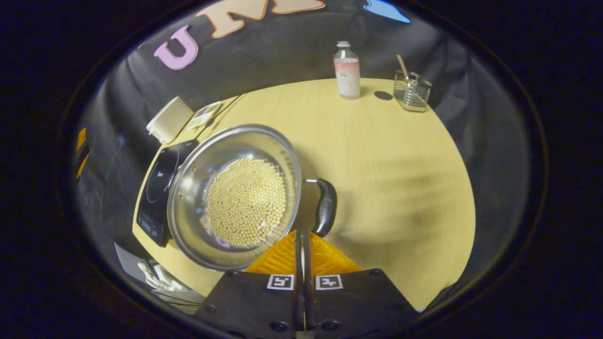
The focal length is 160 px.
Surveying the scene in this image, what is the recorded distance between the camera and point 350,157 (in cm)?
26.3

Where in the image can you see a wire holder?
(412, 92)

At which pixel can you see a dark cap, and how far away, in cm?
(383, 95), 33.4 cm

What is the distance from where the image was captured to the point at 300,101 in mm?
391

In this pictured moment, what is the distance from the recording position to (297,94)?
0.419 meters

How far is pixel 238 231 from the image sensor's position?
227mm

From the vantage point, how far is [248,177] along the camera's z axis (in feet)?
0.907

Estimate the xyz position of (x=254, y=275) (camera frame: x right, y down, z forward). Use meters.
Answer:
(-0.027, 0.066, 0.064)

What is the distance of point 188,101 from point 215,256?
2.467ft

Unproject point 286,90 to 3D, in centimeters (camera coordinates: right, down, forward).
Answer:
(-5.4, -32.5, 45.1)

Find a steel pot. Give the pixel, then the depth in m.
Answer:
(188,188), 0.256 m

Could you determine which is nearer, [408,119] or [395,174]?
[395,174]

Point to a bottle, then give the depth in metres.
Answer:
(347, 70), 0.266 metres

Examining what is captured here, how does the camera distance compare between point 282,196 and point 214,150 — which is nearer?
point 282,196

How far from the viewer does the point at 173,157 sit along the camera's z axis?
320 millimetres

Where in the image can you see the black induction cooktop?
(158, 188)

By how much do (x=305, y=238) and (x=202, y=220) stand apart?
0.242 m

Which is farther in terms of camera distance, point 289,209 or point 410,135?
point 410,135

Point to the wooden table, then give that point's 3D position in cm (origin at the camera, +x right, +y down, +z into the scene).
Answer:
[400, 165], at (17.6, -1.7, 22.9)

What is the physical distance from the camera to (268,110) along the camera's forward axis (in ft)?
1.322

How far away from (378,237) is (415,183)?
0.121 meters

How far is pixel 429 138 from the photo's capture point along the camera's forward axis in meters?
0.236

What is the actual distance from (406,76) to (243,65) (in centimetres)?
51.7
